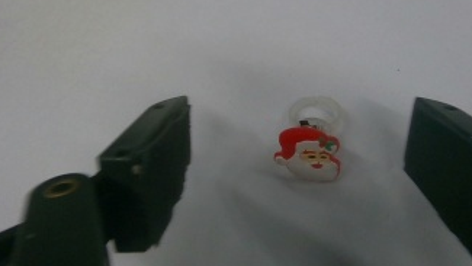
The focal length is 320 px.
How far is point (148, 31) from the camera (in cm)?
15.6
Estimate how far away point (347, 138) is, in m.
0.126
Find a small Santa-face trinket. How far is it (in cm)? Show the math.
Position in the image: (308, 144)
Endpoints: (279, 139), (337, 139)
Apparent span = 337 - 279 = 58 px
Actual span ~ 1.9 cm
Distance = focal length * actual span / apparent span = 320 * 1.9 / 58 = 10.5 cm
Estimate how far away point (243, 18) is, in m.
0.157
